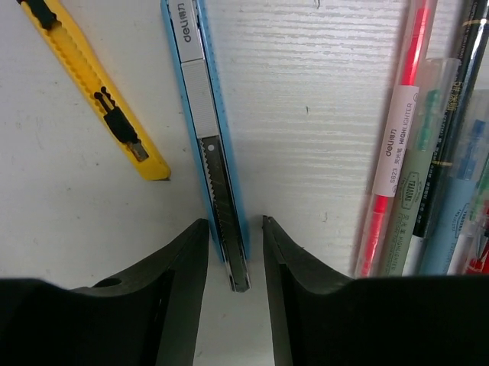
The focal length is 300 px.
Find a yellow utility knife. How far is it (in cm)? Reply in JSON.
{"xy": [51, 19], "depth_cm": 12.6}
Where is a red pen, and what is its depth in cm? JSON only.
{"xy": [399, 99], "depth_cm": 13.0}
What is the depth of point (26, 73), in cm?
13.9
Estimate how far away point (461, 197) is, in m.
0.133
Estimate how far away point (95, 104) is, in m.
0.136
